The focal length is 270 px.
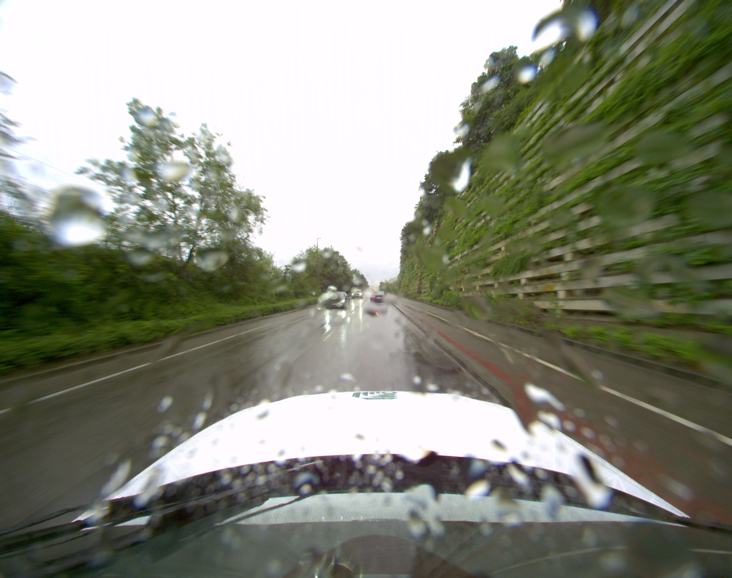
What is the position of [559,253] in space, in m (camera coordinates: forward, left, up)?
(9.05, -6.23, 1.12)

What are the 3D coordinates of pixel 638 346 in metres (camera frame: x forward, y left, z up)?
(4.93, -4.81, -1.05)

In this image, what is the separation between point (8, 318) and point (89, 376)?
2.25m

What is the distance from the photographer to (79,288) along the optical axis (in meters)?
6.80

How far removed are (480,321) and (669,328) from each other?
5815 mm

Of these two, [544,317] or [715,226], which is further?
[544,317]

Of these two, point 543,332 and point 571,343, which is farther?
point 543,332

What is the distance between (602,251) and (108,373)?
451 inches

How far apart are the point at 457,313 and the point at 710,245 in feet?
30.9

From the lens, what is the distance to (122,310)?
8018 mm

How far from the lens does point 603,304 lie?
687cm

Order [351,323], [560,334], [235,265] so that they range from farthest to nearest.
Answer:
[235,265]
[351,323]
[560,334]

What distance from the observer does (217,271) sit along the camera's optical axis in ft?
56.8

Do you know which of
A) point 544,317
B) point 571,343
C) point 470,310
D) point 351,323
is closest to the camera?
point 571,343

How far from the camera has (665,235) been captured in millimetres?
5072

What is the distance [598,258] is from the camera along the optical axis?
7279 millimetres

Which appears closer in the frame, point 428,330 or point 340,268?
point 428,330

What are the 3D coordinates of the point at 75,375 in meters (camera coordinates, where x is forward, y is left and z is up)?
(5.22, 5.64, -1.65)

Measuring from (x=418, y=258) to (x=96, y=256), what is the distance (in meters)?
39.0

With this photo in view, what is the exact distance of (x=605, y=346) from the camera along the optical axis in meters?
5.50

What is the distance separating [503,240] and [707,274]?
28.7 ft

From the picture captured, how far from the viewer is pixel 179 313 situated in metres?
9.66

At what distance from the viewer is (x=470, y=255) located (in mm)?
17693
